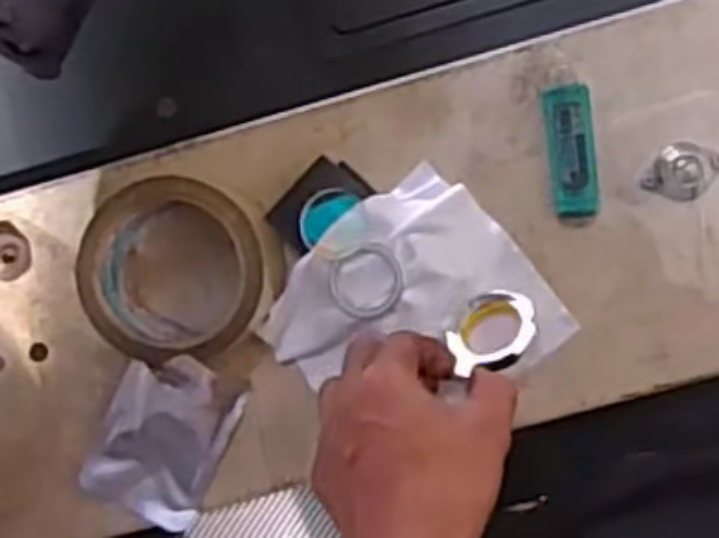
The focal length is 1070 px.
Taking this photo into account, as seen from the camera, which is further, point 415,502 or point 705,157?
point 705,157

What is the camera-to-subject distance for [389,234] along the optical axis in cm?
58.6

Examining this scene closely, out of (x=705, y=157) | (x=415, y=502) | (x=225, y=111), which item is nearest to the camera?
(x=415, y=502)

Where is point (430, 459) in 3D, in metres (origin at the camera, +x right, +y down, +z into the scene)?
(0.032, 0.085, 0.484)

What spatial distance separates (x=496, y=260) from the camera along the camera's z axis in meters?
0.591

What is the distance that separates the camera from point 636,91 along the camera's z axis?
0.575 meters

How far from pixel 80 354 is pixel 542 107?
0.995 feet

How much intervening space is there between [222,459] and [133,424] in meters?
0.054

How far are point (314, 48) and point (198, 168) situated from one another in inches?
3.91

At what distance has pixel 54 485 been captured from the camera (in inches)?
26.31

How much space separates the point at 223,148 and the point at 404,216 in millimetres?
115

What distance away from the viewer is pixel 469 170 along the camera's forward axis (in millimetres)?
595

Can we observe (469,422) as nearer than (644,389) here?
Yes

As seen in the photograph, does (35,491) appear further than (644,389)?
Yes

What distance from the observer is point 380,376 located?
1.675 ft

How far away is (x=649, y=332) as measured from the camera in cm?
58.6

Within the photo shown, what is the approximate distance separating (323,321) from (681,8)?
26.3cm

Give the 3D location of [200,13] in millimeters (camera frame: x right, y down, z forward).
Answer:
(-95, -153, 638)

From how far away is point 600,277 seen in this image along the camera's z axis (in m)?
0.587

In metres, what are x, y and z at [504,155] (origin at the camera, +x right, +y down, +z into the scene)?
(0.082, -0.064, 0.592)

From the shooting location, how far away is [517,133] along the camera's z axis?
0.590m

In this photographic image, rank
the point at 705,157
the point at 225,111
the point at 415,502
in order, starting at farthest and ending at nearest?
the point at 225,111 → the point at 705,157 → the point at 415,502

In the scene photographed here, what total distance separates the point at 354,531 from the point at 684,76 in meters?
0.297
